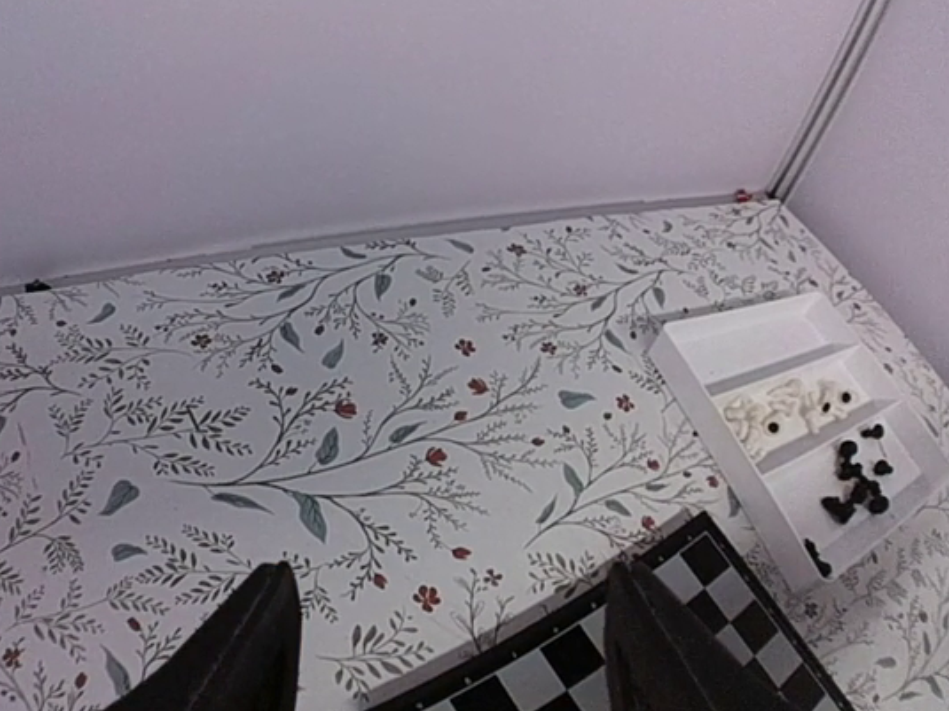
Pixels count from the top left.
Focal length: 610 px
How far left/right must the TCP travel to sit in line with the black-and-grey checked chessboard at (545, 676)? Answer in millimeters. My estimate is 55 millimeters to the right.
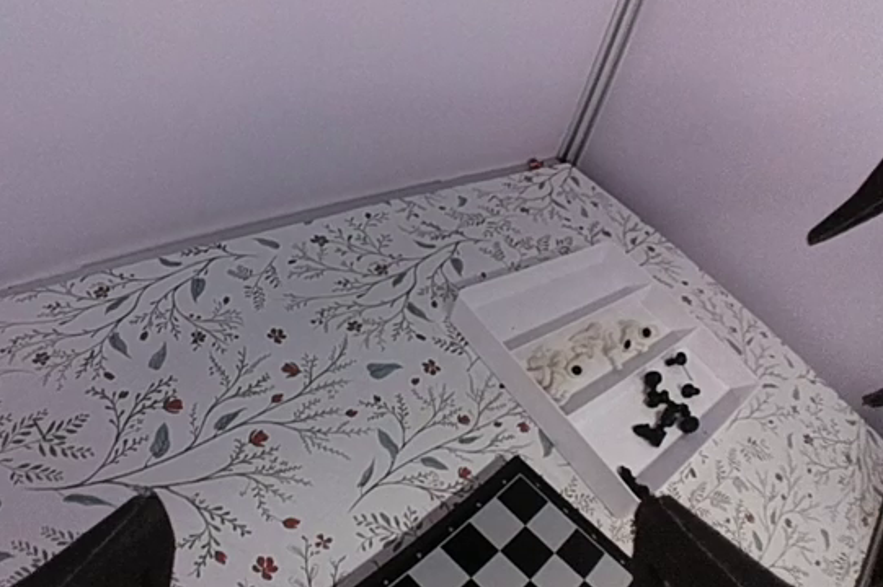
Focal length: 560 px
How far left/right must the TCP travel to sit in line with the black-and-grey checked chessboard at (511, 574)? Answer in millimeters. My estimate is 77 millimeters to the right.
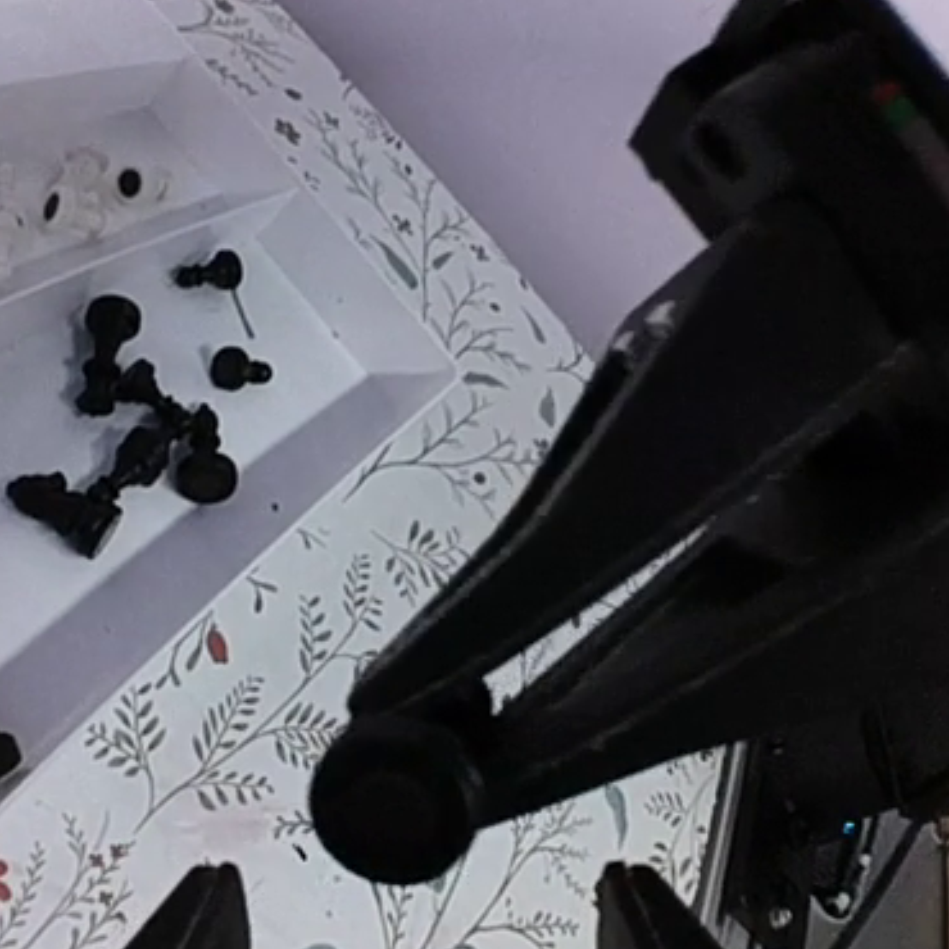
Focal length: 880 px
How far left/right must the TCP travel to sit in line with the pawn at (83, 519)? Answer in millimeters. My estimate is 94 millimeters to the left.
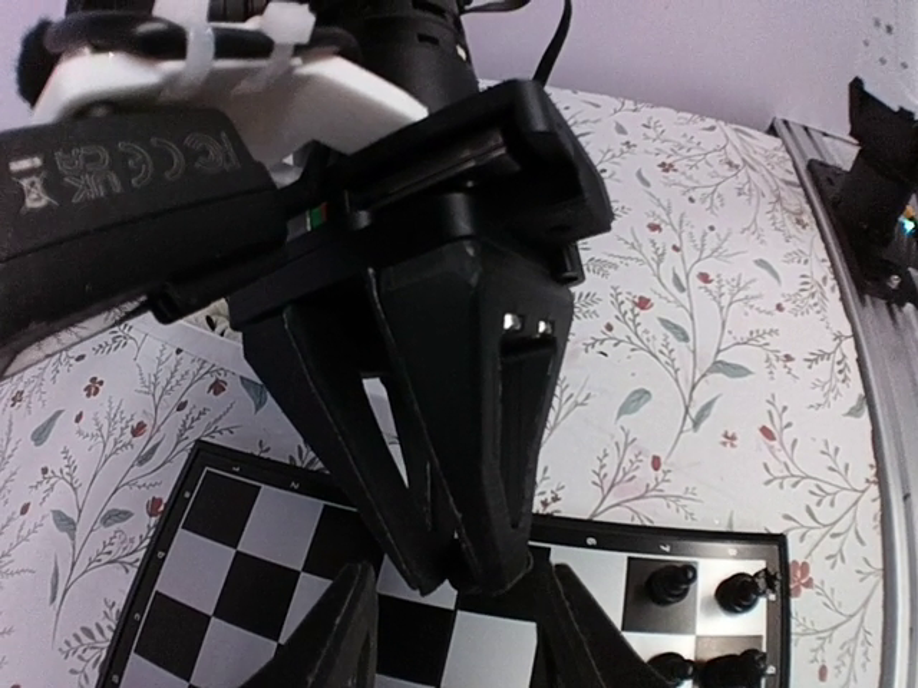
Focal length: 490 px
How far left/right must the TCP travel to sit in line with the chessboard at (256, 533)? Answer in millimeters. My estimate is 86 millimeters to the left.
